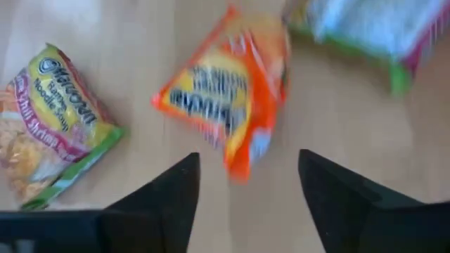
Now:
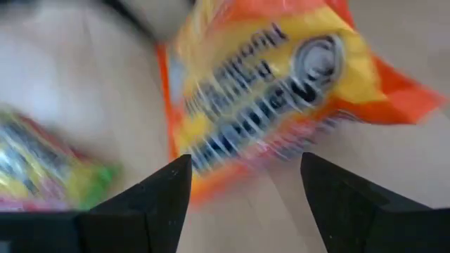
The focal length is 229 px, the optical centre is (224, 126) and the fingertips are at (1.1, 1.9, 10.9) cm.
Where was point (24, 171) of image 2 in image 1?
[60, 107]
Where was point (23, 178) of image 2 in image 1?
[59, 113]
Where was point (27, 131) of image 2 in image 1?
[66, 71]
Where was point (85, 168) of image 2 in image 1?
[104, 124]
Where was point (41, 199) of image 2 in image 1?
[70, 138]
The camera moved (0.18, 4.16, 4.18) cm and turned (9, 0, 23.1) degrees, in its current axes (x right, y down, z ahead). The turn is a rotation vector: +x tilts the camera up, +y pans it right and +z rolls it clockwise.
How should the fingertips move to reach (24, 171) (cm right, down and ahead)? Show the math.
Match in image 1: (60, 107)
Lens distortion: small
With the camera's turn undone = (60, 107) rotated by (-9, 0, -23.1) degrees = (69, 210)
Parallax in x = 69 - 24 = 45 px
Pixels from centre = 69 - 224 = -155 px
Depth = (focal length * move right - pixels from centre * move ahead) / parallax = (229 * 0.18 - (-155) * 4.18) / 45 = (41.22 - (-647.9)) / 45 = 689.12 / 45 = 15.3 cm
Right of the camera: about -13.6 cm
Down from the camera: about 3.1 cm
Offset = (right, down, depth) - fingertips = (-13.6, 3.1, 15.3) - (1.1, 1.9, 10.9) = (-14.7, 1.2, 4.4) cm
Between the fingers? no
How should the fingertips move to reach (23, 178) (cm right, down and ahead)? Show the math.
Match in image 1: (59, 113)
Lens distortion: small
With the camera's turn undone = (59, 113) rotated by (-9, 0, -23.1) degrees = (70, 216)
Parallax in x = 70 - 23 = 47 px
Pixels from centre = 70 - 224 = -154 px
Depth = (focal length * move right - pixels from centre * move ahead) / parallax = (229 * 0.18 - (-154) * 4.18) / 47 = (41.22 - (-643.72)) / 47 = 684.94 / 47 = 14.6 cm
Right of the camera: about -13.0 cm
Down from the camera: about 3.4 cm
Offset = (right, down, depth) - fingertips = (-13.0, 3.4, 14.6) - (1.1, 1.9, 10.9) = (-14.1, 1.5, 3.7) cm
Between the fingers? no
